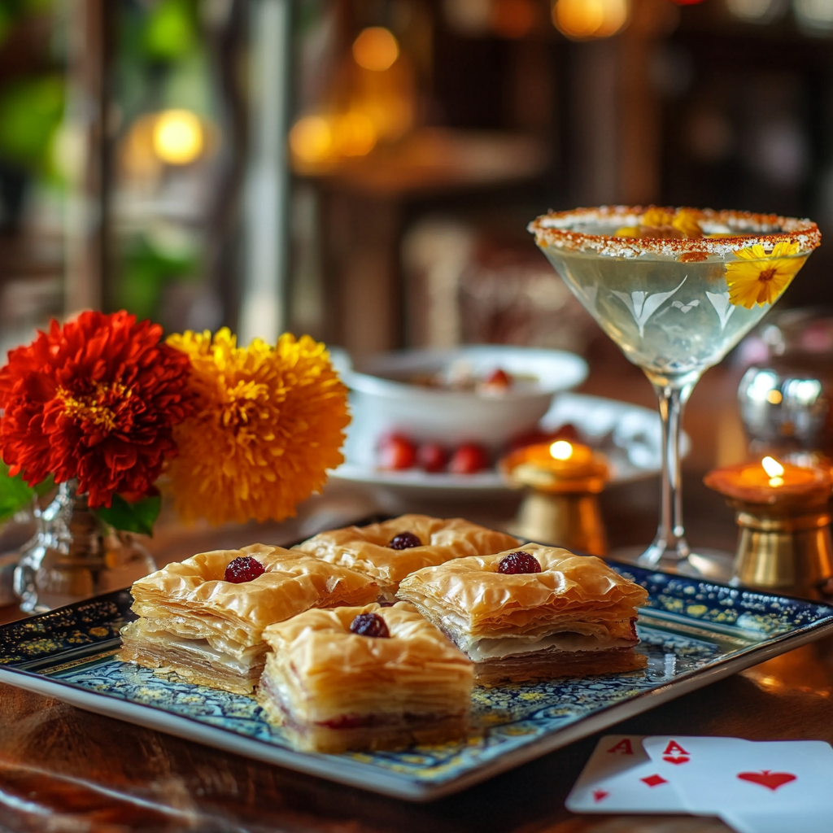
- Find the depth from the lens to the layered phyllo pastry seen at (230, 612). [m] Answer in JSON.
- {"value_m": 0.625}
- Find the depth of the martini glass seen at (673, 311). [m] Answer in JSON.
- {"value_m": 0.747}
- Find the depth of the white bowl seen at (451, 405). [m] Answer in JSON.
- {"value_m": 0.973}
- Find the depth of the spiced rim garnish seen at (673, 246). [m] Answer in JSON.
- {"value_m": 0.706}
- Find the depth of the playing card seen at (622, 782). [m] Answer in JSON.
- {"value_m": 0.581}
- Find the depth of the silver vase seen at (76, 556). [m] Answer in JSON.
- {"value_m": 0.744}
